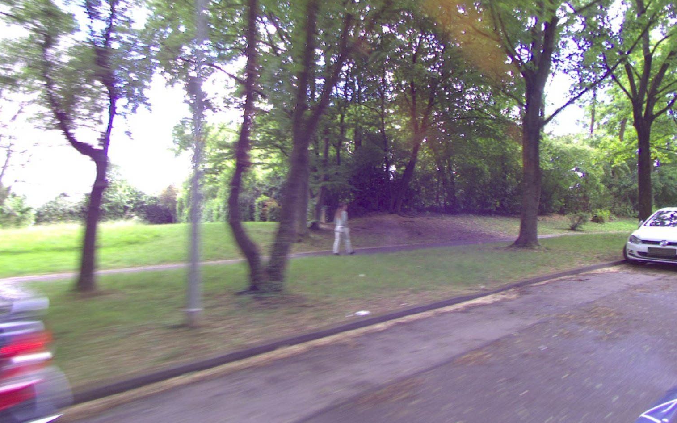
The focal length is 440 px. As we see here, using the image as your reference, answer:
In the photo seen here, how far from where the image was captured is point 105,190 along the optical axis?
6670mm

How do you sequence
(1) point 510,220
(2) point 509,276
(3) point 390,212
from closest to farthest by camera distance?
(2) point 509,276
(3) point 390,212
(1) point 510,220

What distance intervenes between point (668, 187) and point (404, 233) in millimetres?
31574

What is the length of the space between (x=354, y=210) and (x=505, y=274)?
16.5 m

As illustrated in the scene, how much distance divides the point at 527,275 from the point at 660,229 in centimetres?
492

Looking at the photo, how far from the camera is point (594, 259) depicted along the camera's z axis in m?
11.7

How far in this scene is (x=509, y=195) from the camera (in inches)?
1180

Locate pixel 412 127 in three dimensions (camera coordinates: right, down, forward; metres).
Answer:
(4.43, -4.94, 27.29)

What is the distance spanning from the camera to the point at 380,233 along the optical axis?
20123 mm

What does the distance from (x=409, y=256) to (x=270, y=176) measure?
18.3 meters

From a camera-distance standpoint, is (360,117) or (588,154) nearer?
(360,117)

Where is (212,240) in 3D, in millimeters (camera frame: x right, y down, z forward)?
(-4280, 957, 14781)

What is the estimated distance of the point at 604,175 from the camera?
34949 mm

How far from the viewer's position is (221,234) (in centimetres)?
1605

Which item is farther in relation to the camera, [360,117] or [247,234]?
[360,117]

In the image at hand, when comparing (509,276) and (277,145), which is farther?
(277,145)

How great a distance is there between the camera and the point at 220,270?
29.8 feet

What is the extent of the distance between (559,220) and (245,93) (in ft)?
97.0

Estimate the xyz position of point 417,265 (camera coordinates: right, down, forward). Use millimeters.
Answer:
(1759, 1153, 10237)

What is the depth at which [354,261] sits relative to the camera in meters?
10.3

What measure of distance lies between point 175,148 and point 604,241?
18.4 metres

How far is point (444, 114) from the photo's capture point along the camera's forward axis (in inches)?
998

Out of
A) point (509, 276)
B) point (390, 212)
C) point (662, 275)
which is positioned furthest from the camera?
point (390, 212)
